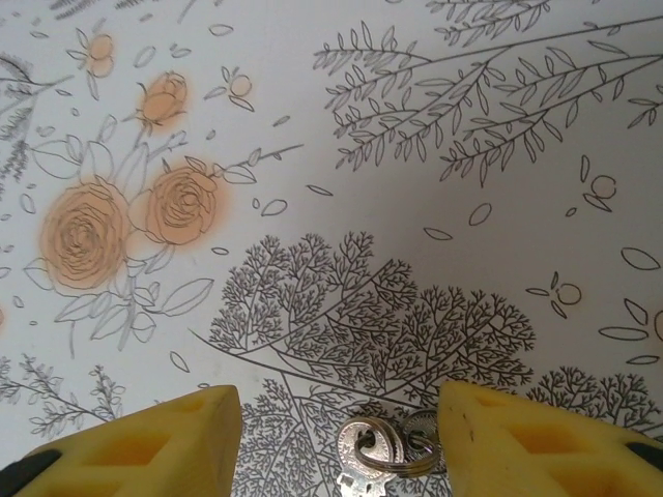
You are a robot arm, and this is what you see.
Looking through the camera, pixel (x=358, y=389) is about 4.4 inches away.
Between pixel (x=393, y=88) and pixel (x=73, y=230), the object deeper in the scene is pixel (x=73, y=230).
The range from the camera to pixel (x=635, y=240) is 3.9 inches.
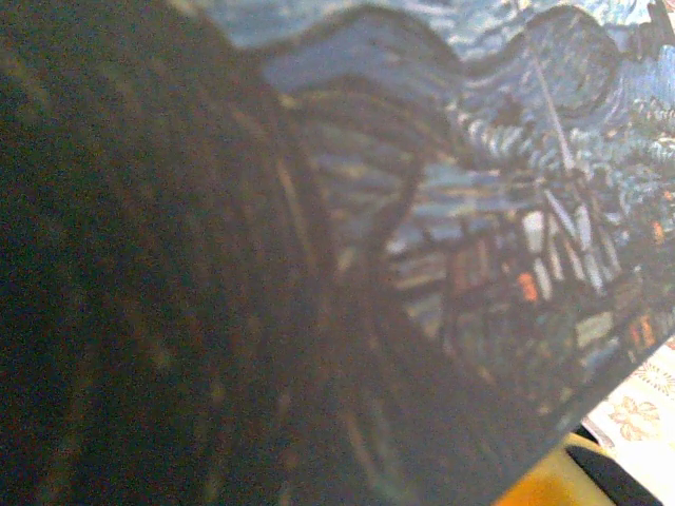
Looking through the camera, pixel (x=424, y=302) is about 1.8 inches away.
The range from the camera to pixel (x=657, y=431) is 23.6 inches.
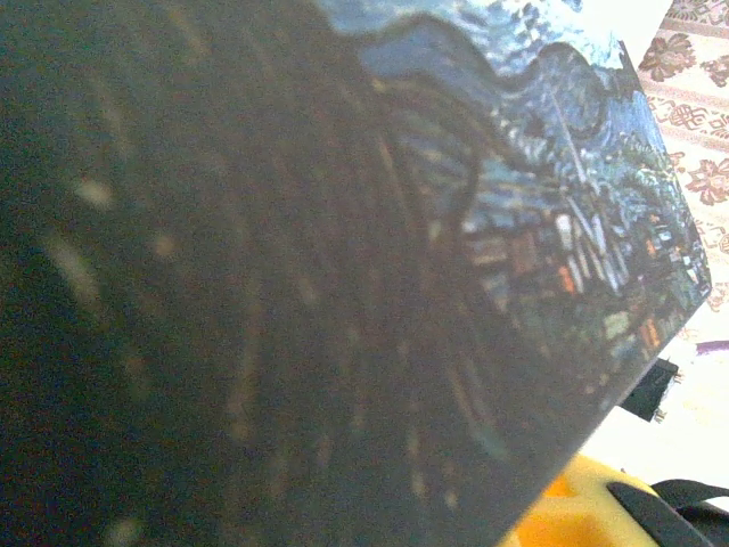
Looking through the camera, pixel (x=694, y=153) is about 24.5 inches away.
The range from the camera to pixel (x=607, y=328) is 2.6 inches.
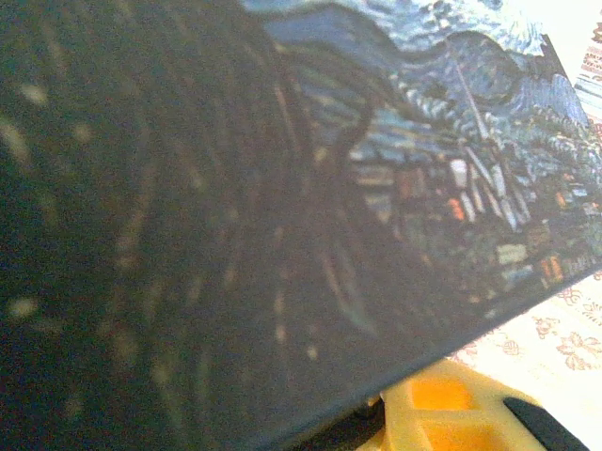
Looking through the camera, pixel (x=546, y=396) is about 24.8 inches away.
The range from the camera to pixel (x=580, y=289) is 25.5 inches.
